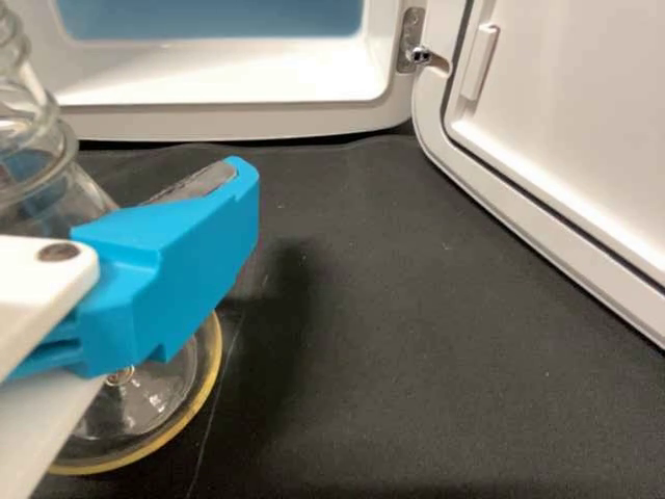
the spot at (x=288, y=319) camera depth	9 inches
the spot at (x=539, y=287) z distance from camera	9 inches
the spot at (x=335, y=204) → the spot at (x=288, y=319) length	3 inches
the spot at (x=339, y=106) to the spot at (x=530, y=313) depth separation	3 inches
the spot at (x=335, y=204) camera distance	11 inches
